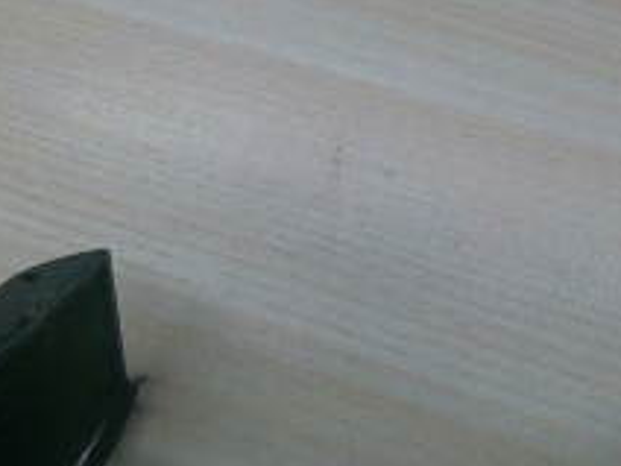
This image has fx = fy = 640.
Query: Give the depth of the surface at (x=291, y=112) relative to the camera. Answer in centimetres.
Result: ~12.6cm.
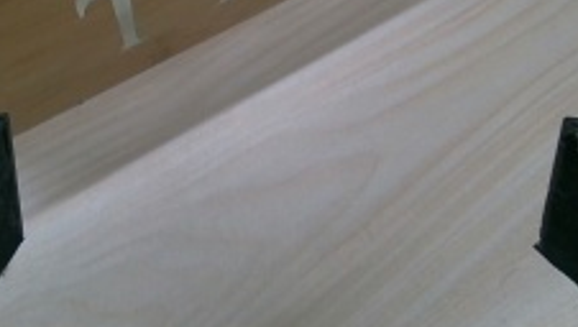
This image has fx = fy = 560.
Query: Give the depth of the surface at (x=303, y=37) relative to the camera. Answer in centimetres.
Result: ~23.7cm.
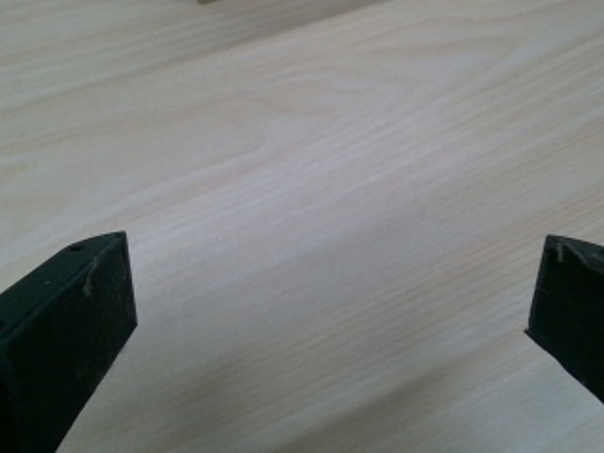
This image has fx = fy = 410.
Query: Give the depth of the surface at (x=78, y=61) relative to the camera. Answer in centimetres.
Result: ~17.2cm.
